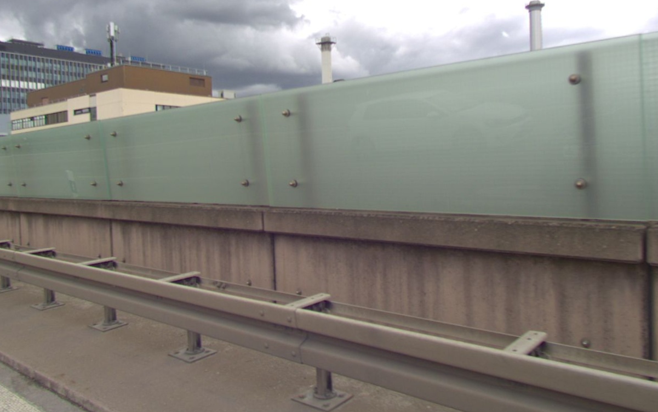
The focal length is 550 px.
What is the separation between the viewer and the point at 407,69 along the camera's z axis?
389 cm

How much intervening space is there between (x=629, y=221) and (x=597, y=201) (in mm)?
259

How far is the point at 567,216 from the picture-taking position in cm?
335

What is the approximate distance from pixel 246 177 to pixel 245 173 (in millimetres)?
39

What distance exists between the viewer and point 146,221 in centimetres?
624

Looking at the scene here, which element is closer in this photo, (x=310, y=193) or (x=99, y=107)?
(x=310, y=193)

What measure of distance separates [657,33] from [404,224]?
74.6 inches

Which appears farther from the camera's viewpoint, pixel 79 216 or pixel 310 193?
pixel 79 216

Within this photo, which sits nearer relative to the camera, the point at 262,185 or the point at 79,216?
the point at 262,185

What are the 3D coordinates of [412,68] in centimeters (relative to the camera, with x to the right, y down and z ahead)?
(59, -95, 385)

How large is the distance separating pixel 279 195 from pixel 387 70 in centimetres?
159

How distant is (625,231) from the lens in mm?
3057

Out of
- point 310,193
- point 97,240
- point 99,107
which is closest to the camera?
point 310,193

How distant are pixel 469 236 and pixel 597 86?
1167mm

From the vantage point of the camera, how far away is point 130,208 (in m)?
6.34

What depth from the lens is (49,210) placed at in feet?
25.4

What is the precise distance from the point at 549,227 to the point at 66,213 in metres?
6.45

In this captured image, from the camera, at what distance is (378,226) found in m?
4.12

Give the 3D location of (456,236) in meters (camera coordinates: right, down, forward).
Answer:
(0.84, 0.19, 3.70)

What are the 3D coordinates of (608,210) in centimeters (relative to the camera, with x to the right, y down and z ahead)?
(162, 2, 323)

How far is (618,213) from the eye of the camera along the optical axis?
3191mm

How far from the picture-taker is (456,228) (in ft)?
12.2

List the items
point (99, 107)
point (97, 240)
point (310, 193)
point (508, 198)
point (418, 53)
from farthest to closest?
point (99, 107), point (97, 240), point (310, 193), point (418, 53), point (508, 198)
